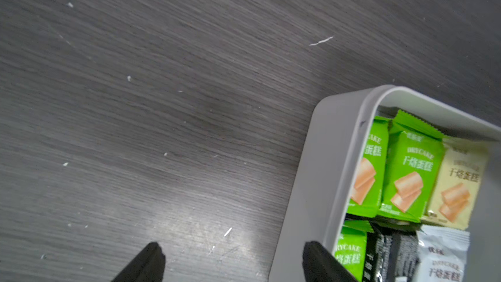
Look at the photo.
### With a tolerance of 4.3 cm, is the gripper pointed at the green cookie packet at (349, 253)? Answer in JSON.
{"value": false}

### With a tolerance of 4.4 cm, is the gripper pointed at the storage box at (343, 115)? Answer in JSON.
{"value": false}

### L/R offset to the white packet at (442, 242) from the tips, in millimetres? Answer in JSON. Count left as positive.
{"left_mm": -190}

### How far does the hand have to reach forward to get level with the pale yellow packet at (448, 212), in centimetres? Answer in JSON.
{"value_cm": 6.0}

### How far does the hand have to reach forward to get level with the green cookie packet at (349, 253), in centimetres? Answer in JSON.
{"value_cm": 3.4}

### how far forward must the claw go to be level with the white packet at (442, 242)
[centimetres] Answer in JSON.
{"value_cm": 5.4}

